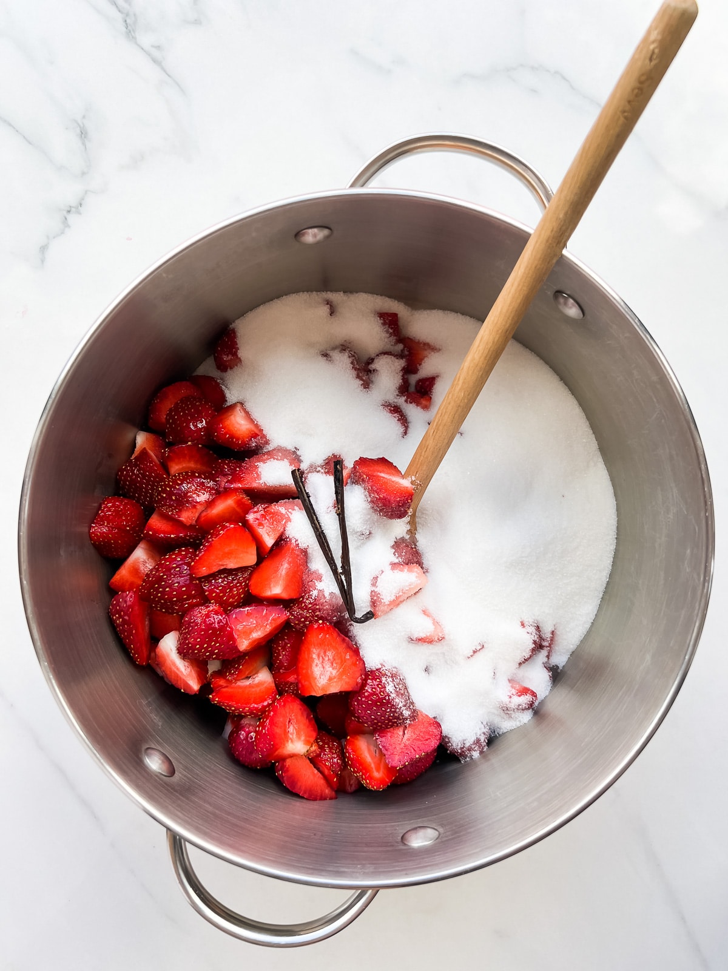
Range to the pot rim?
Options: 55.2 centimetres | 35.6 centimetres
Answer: 35.6 centimetres
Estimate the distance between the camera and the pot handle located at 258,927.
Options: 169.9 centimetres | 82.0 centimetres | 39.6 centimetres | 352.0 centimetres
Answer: 39.6 centimetres
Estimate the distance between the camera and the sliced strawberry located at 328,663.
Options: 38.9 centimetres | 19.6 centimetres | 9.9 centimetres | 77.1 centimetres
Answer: 38.9 centimetres
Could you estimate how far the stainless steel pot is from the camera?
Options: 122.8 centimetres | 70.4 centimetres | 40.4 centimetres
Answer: 40.4 centimetres
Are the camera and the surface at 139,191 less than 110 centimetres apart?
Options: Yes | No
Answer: Yes
